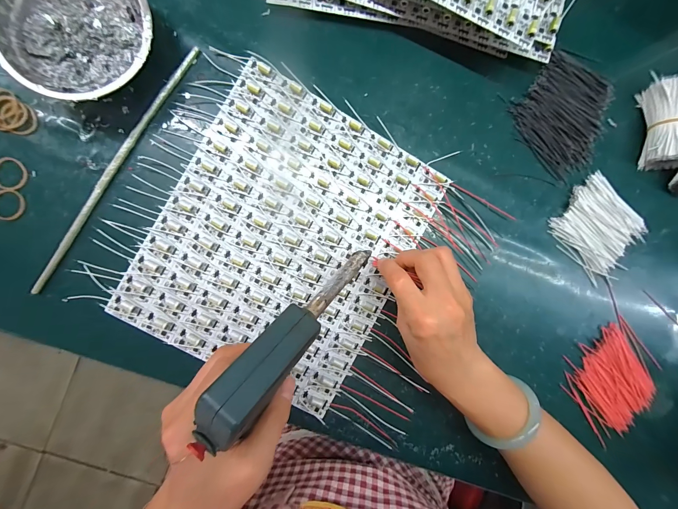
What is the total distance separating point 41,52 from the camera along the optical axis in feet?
0.849

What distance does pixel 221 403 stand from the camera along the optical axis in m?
0.148

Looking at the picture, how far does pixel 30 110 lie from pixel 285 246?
0.269 metres

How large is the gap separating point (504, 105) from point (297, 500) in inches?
16.78

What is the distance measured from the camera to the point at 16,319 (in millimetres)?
266

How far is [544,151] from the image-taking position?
0.317m

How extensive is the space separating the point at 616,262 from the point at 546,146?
0.504 feet

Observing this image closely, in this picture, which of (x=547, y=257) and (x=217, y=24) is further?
(x=547, y=257)

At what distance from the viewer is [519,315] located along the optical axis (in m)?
0.321

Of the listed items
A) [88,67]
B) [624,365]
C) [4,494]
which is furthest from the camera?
[4,494]

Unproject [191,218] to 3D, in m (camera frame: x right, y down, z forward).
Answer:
(-0.148, -0.036, 0.285)

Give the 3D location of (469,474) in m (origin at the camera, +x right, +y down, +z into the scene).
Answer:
(0.145, 0.244, 0.316)

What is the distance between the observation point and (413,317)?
229 mm

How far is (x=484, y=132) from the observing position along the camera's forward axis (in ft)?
1.028

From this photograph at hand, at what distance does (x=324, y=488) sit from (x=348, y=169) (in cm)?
29.2

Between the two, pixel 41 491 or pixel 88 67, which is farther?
pixel 41 491

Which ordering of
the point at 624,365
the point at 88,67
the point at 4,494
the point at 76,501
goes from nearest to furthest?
the point at 88,67 → the point at 624,365 → the point at 4,494 → the point at 76,501

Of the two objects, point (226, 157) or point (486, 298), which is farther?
point (486, 298)

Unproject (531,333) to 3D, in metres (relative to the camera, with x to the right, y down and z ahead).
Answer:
(0.219, 0.090, 0.323)

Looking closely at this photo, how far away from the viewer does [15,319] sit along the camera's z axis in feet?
0.873

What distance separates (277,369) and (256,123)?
0.238m

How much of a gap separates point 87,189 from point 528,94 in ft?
1.518

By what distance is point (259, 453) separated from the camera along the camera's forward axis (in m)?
0.192
